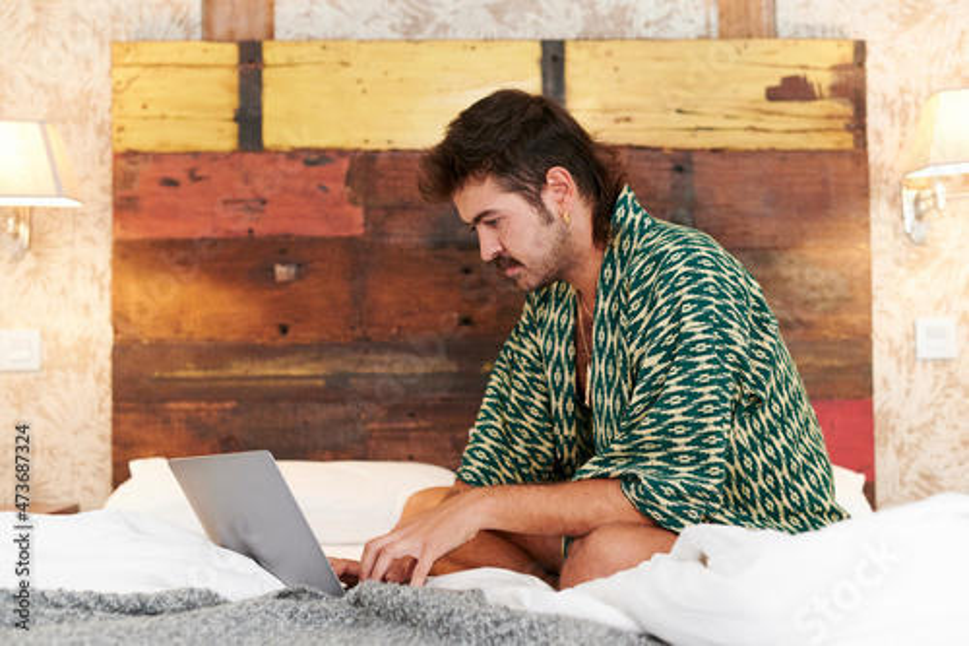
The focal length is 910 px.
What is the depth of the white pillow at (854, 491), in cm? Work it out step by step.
Endpoints: (841, 466), (853, 518)
Actual size ≈ 10.8 cm
Size in the image = √((853 − 841)² + (518 − 466)²) = 53 px
Depth = focal length × actual size ÷ size in the image = 910 × 10.8 ÷ 53 = 185.4 cm
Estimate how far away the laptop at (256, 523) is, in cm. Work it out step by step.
Endpoints: (168, 461), (342, 595)
Actual size ≈ 26.5 cm
Size in the image = √((342 − 168)² + (595 − 461)²) = 220 px
Depth = focal length × actual size ÷ size in the image = 910 × 26.5 ÷ 220 = 109.6 cm
